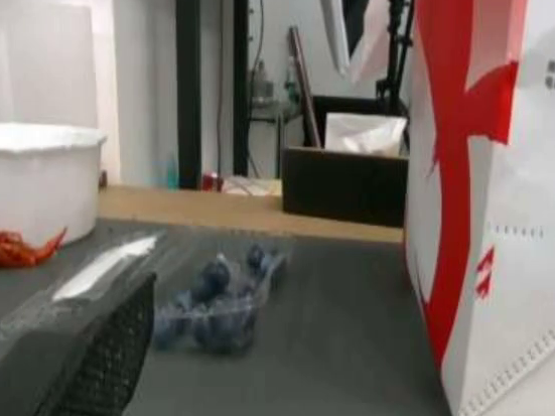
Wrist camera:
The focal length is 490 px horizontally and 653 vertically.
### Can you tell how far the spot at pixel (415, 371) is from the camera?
around 34.4 cm

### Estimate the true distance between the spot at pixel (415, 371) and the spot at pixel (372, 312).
around 9.9 cm

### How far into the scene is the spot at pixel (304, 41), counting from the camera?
around 278.4 cm

